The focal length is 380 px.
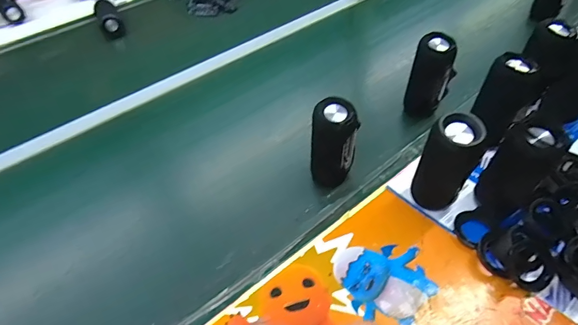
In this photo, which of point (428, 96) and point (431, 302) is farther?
point (428, 96)

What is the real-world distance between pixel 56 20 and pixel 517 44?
1.364m

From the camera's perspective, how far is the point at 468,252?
51.0 centimetres

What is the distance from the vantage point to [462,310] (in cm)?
46.3

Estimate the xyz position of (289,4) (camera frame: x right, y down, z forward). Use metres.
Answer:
(0.003, -0.628, 1.496)

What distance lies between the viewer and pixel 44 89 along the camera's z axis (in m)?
1.131

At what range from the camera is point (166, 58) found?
1.384 metres

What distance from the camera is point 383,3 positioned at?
119.4cm

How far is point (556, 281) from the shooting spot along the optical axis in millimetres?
468

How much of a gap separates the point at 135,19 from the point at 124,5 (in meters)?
0.052

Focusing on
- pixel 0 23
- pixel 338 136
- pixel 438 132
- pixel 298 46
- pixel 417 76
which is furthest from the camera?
pixel 0 23

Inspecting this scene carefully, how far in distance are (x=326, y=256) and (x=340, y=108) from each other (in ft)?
0.696

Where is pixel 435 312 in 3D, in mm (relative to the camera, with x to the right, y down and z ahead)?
(180, 185, 462)

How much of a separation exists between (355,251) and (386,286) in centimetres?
6.1

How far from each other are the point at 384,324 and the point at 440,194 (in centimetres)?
19.2

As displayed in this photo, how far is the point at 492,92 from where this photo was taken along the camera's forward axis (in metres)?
0.602

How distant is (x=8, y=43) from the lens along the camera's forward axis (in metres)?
1.140

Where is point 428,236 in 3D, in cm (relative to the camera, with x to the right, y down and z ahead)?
(19.7, 10.5, 52.8)

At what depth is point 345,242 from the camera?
0.536 m

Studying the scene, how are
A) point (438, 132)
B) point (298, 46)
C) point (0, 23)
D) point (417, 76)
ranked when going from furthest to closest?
point (0, 23), point (298, 46), point (417, 76), point (438, 132)

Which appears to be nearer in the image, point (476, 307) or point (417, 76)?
point (476, 307)

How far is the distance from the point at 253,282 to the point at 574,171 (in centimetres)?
49.8
